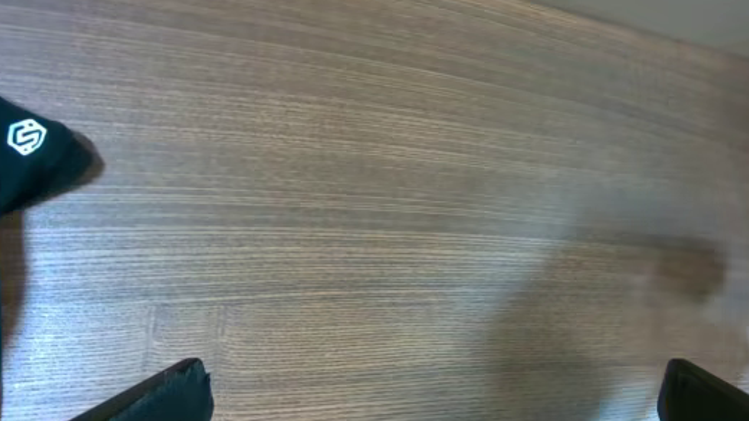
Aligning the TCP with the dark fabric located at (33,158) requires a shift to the left.
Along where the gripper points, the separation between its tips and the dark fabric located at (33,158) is 16.7 centimetres.
